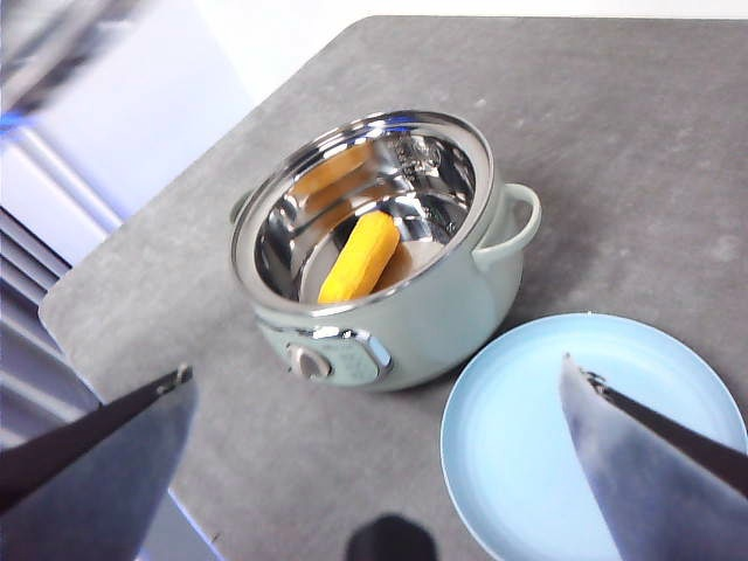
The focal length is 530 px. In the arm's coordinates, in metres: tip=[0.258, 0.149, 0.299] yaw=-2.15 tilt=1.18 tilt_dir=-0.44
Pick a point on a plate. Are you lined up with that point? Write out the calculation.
Plate: at (523, 499)
Where the gripper would land if lowered vertically: below the picture
Offset right in the picture ≈ 0.016 m
Offset up in the picture ≈ 0.078 m
Picture right, in the arm's axes = (cos(yaw), sin(yaw)) = (cos(-2.15), sin(-2.15)) = (-0.547, -0.837)
Picture up, in the arm's axes = (-sin(yaw), cos(yaw)) = (0.837, -0.547)
Move = offset right × picture right + offset up × picture up = 0.016 × (-0.547, -0.837) + 0.078 × (0.837, -0.547) = (0.057, -0.056) m
New position = tip + move = (0.258, 0.149) + (0.057, -0.056) = (0.315, 0.093) m
Distance to move = √(0.057² + (-0.056)²) = 0.080 m
Lined up (within 0.02 m)? 0.080 ≥ 0.02, so no
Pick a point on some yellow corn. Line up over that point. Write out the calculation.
Yellow corn: at (372, 242)
Where the gripper would land if lowered vertically: below the picture
Offset right in the picture ≈ -0.073 m
Offset up in the picture ≈ 0.288 m
Picture right, in the arm's axes = (cos(yaw), sin(yaw)) = (cos(-2.15), sin(-2.15)) = (-0.547, -0.837)
Picture up, in the arm's axes = (-sin(yaw), cos(yaw)) = (0.837, -0.547)
Move = offset right × picture right + offset up × picture up = -0.073 × (-0.547, -0.837) + 0.288 × (0.837, -0.547) = (0.281, -0.096) m
New position = tip + move = (0.258, 0.149) + (0.281, -0.096) = (0.539, 0.053) m
Distance to move = √(0.281² + (-0.096)²) = 0.297 m
Already lined up (within 0.02 m)? 0.297 ≥ 0.02, so no
